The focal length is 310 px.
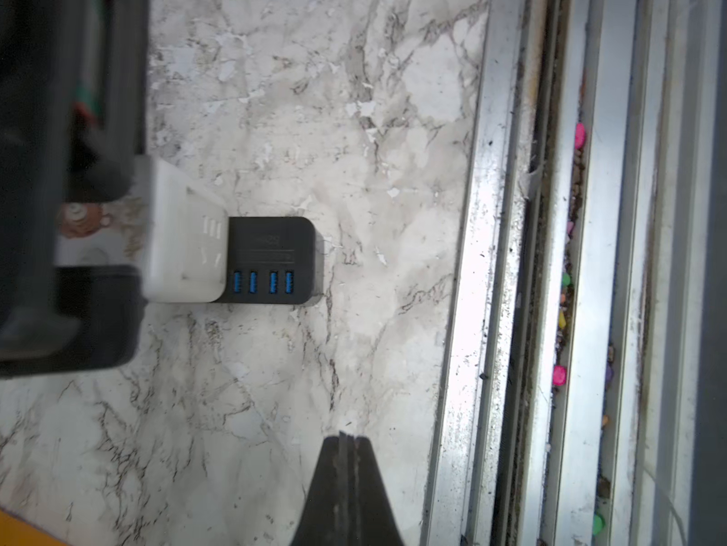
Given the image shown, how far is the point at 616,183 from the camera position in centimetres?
20.9

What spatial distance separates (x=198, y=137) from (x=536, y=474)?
0.309 metres

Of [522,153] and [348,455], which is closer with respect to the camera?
[348,455]

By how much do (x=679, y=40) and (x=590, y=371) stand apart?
8.28 inches

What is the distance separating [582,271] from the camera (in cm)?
20.4

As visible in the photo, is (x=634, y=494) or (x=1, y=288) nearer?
(x=1, y=288)

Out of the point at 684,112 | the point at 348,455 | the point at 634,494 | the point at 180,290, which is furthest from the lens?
the point at 684,112

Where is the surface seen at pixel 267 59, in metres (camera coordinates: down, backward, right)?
(-0.148, -0.224, -0.071)

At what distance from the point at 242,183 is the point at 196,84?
82mm

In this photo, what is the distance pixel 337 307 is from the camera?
206 millimetres

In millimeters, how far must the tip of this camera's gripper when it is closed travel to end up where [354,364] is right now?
109

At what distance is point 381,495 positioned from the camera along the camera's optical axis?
0.224 feet

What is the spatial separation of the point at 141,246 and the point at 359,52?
0.197 m

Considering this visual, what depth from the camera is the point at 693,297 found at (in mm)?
199

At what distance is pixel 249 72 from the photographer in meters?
0.223

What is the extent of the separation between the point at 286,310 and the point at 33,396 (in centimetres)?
19.3

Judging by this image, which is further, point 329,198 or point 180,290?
point 329,198

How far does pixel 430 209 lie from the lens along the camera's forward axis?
21.3 centimetres

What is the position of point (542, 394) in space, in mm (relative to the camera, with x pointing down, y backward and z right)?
(71, -198, 111)

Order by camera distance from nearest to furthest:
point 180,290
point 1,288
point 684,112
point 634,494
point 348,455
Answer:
point 1,288 → point 348,455 → point 180,290 → point 634,494 → point 684,112

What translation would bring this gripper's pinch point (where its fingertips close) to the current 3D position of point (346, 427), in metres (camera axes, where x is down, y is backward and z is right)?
(0.043, -0.105, -0.005)

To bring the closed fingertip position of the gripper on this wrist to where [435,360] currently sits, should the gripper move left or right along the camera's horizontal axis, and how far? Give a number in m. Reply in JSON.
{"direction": "right", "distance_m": 0.053}

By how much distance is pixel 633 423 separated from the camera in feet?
0.638

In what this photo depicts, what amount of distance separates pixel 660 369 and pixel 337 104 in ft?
0.853

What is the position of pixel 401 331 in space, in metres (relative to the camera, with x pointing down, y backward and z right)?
(0.037, -0.205, 0.025)

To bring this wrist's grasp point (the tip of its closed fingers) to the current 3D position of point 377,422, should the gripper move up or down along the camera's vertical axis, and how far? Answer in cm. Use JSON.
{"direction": "down", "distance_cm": 3.9}

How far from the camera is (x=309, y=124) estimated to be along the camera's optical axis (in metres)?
0.219
